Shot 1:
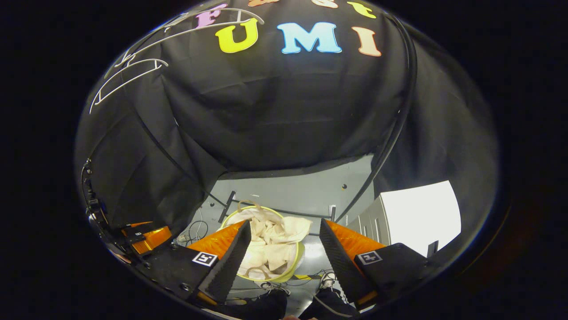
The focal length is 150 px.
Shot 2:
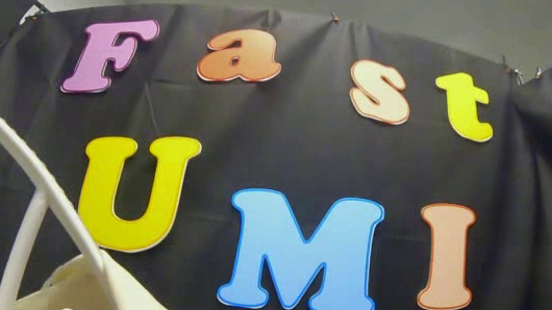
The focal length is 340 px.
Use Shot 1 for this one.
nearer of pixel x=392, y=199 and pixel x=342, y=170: pixel x=392, y=199
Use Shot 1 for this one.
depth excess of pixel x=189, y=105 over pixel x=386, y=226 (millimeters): 379
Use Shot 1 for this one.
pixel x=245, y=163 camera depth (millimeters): 1226
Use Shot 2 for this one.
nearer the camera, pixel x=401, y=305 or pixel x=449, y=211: pixel x=401, y=305
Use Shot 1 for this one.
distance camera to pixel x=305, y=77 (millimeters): 661
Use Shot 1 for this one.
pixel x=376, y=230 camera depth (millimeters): 384
